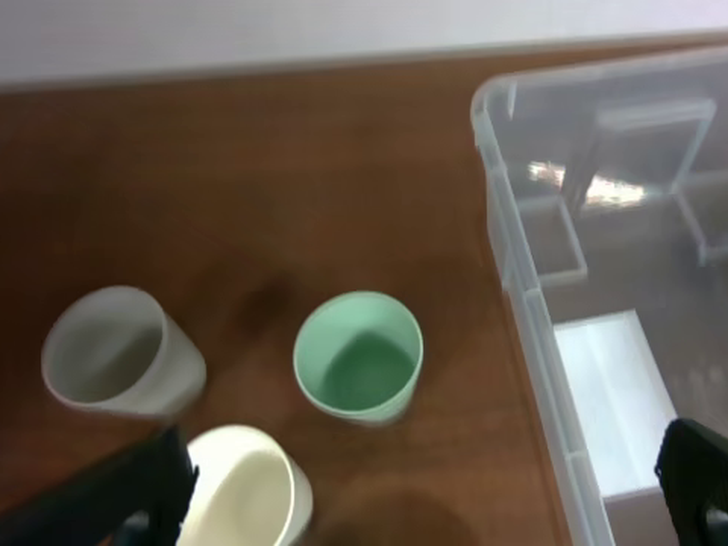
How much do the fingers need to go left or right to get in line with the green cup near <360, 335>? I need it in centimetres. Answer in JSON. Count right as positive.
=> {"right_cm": -5.1}
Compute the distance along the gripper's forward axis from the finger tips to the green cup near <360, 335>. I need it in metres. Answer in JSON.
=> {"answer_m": 0.230}
